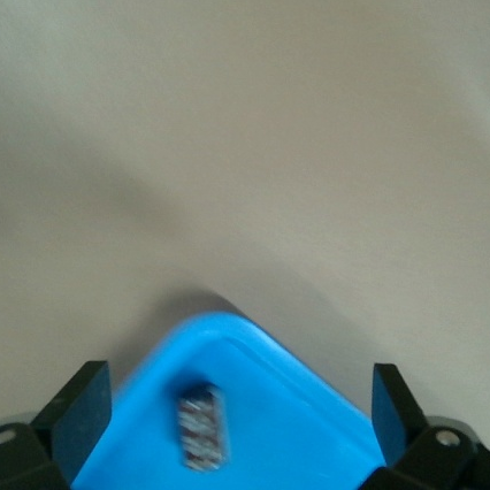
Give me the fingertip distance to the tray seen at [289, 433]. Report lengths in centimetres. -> The gap is 18.1 centimetres.
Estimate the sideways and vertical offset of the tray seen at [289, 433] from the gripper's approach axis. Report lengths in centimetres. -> Go 2.4 centimetres right and 10.5 centimetres down.
